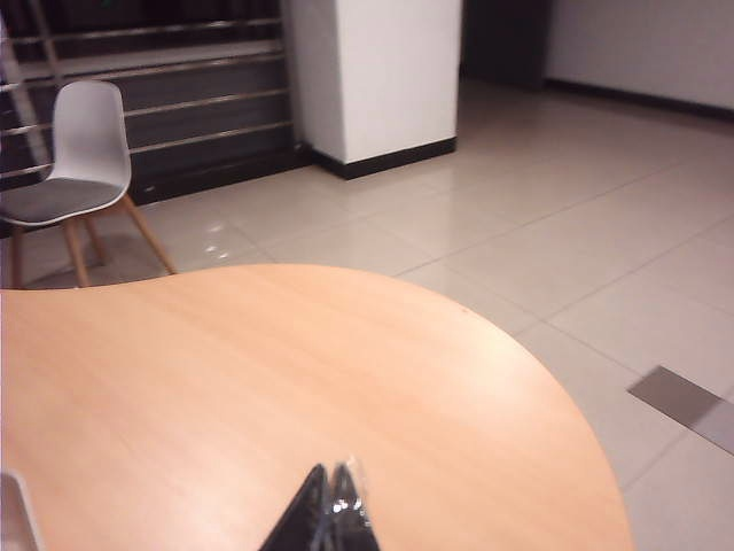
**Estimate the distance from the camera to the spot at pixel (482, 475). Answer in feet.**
1.7

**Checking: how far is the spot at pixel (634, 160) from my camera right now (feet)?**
12.0

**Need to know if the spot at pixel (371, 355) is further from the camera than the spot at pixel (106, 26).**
no

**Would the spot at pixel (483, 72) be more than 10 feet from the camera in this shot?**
yes

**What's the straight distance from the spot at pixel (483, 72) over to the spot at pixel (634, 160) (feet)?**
8.7

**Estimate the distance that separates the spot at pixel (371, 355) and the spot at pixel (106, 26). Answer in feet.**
9.3

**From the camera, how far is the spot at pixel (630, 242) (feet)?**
8.5

